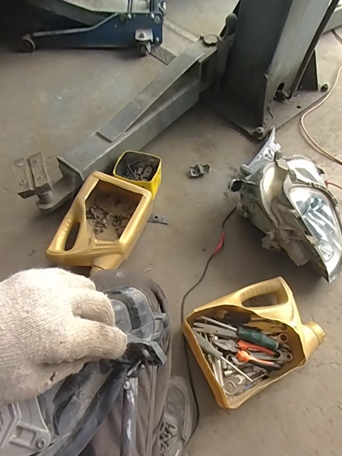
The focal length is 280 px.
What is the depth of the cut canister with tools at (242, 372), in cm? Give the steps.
Edges: (213, 395), (320, 326)
Physical size ≈ 30.3 cm
Size in pixels = √((320 - 213)² + (395 - 326)²) = 127 px
Distance from the camera = focal length × physical size / size in pixels = 280 × 30.3 / 127 = 66.8 cm
